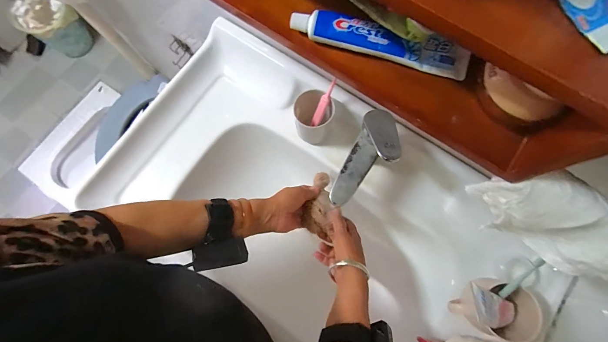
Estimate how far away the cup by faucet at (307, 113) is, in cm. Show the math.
Endpoints: (314, 89), (314, 145)
True span ≈ 10.5 cm
Apparent span = 145 - 89 = 56 px
Focal length ≈ 300 px
Depth = focal length · true span / apparent span = 300 · 10.5 / 56 = 56.2 cm
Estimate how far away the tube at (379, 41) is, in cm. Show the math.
Endpoints: (290, 19), (468, 64)
True span ≈ 18.3 cm
Apparent span = √((468 - 290)² + (64 - 19)²) = 184 px
Depth = focal length · true span / apparent span = 300 · 18.3 / 184 = 29.8 cm
